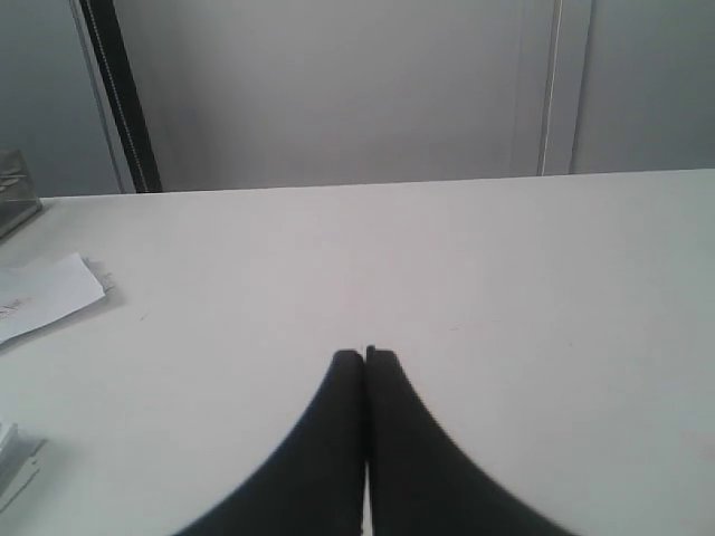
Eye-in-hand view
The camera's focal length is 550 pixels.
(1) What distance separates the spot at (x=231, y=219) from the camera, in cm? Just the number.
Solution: 71.6
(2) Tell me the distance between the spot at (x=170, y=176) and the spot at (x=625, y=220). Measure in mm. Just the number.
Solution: 813
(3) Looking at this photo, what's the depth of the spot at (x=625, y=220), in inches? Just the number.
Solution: 25.0
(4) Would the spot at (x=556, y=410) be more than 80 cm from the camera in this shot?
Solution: No.
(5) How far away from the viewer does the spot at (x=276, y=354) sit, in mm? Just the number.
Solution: 452
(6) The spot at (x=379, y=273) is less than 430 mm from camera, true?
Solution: No.
